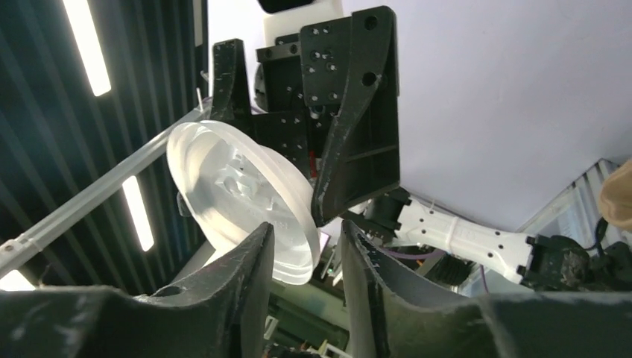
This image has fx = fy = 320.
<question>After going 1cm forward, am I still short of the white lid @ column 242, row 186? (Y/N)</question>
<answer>Y</answer>
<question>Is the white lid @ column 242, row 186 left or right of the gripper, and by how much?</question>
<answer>left by 3.4cm</answer>
